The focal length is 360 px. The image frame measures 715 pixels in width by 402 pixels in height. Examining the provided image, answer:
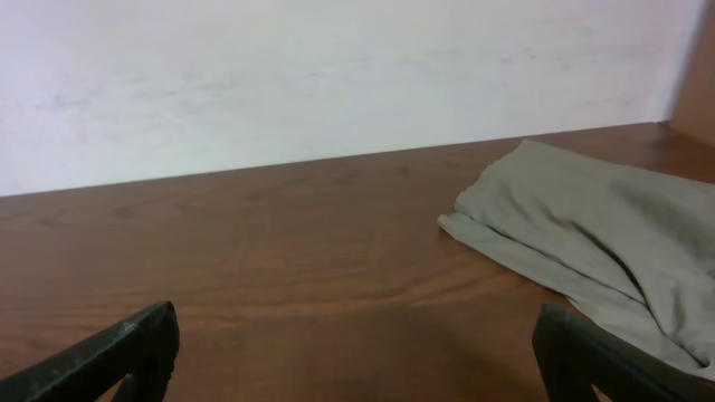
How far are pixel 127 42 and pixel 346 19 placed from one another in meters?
0.308

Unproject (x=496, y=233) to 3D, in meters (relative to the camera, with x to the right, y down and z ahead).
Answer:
(0.151, 0.037, 0.383)

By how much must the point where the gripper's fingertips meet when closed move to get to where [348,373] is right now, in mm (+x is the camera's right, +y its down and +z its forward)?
(-4, 95, 175)

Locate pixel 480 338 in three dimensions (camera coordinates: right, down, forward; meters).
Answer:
(0.100, 0.110, 0.284)

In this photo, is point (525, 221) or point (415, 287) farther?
point (525, 221)

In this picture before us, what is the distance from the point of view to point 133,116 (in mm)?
553

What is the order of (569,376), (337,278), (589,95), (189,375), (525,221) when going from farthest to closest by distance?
(589,95) > (525,221) > (337,278) > (189,375) > (569,376)

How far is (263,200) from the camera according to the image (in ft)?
1.682

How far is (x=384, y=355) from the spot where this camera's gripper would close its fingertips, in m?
0.206

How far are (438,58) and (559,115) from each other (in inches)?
9.40

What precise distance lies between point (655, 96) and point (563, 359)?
0.725 metres

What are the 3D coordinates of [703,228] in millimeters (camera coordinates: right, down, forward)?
(335, 28, 345)

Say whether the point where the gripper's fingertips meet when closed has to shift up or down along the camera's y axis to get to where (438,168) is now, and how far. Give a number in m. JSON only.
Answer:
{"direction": "up", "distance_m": 0.082}

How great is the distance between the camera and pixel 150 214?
50.6 cm

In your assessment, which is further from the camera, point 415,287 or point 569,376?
point 415,287

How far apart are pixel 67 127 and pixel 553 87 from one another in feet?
2.533

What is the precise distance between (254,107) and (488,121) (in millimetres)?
381

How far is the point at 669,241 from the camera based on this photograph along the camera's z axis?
0.350 meters

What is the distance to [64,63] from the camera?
51.1 centimetres

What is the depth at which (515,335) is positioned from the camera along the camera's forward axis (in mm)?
284

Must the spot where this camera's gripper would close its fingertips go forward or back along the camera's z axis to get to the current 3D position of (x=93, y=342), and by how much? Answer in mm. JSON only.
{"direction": "back", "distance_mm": 25}

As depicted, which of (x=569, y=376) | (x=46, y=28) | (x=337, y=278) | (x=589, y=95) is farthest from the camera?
(x=589, y=95)

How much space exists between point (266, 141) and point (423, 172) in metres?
0.256

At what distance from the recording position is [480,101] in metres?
0.583

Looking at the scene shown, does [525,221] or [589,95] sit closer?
[525,221]

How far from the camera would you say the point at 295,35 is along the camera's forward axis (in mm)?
511

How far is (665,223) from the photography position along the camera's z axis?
14.61 inches
